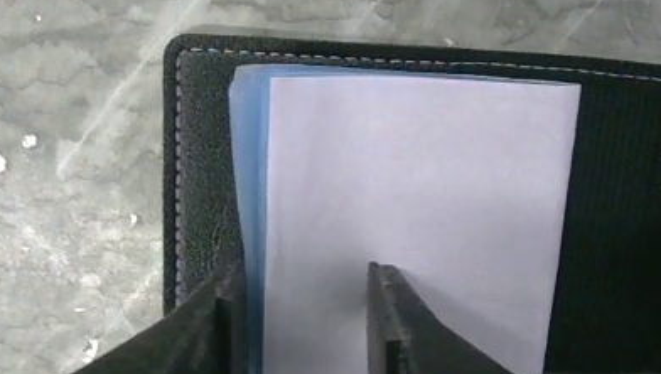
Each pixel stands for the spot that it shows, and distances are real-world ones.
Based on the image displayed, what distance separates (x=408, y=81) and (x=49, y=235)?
0.083 m

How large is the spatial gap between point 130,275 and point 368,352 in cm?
5.4

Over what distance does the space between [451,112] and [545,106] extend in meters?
0.020

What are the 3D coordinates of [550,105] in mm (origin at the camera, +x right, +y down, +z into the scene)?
(45, -17, 149)

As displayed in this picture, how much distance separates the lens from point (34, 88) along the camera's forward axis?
0.495 feet

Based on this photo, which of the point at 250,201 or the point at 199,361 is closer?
the point at 199,361

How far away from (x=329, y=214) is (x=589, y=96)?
0.058 m

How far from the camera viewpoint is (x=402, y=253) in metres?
0.152

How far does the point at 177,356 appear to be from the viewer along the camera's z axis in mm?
98

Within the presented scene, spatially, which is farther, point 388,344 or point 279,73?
point 279,73

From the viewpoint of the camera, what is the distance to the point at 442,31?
0.485 feet

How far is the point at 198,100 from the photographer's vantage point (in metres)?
0.150

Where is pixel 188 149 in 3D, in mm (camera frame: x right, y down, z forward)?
(-30, -8, 153)

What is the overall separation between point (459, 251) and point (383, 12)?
5.2 cm

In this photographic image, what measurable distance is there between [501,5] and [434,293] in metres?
0.061

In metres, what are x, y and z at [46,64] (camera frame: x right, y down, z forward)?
(-0.058, -0.025, 0.150)

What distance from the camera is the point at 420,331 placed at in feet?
0.348

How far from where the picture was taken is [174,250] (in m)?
0.159

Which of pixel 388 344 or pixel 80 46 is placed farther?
pixel 80 46

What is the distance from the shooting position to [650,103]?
150 millimetres

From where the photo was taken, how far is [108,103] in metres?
0.152
